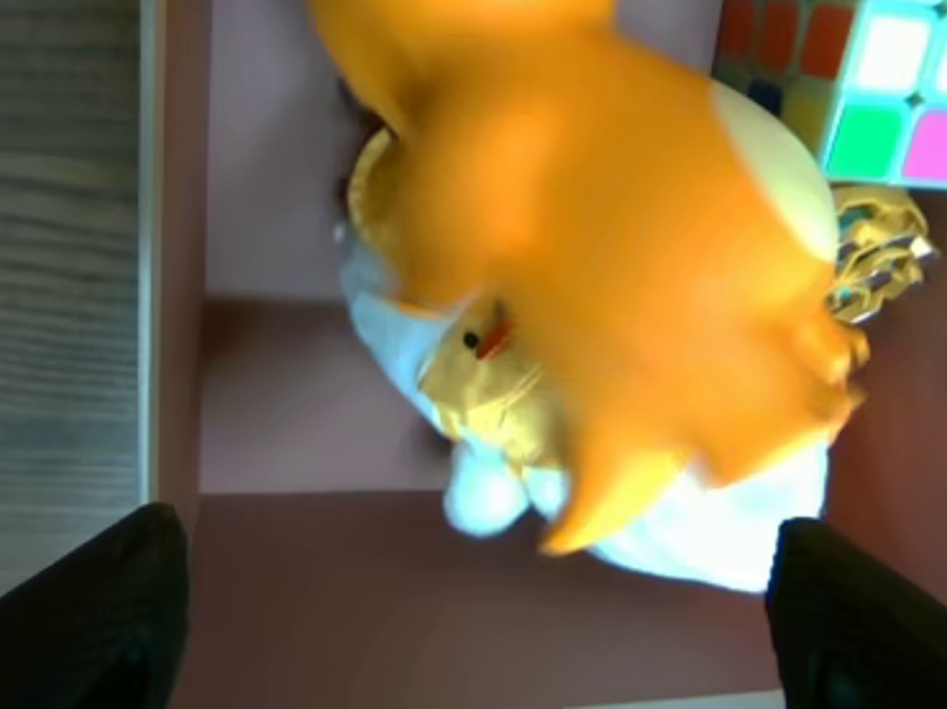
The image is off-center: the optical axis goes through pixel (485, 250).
Query: from the fingertips to the orange toy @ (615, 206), what's the x, y, z offset in cm? axes are x right, y down, z forward.
Result: 2.4, -4.2, 5.0
